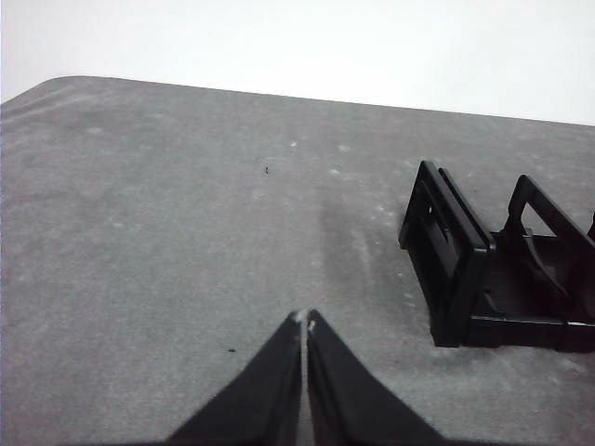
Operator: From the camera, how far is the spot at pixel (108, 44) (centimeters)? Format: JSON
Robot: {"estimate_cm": 65.2}
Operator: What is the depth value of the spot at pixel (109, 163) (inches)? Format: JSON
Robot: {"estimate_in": 17.2}
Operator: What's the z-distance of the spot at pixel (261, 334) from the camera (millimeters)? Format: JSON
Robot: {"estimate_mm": 267}
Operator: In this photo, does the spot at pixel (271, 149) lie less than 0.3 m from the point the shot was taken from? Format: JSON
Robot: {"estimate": false}
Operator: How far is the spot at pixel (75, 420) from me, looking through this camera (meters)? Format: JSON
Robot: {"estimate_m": 0.210}
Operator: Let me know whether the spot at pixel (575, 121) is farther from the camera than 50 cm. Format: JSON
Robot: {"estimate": true}
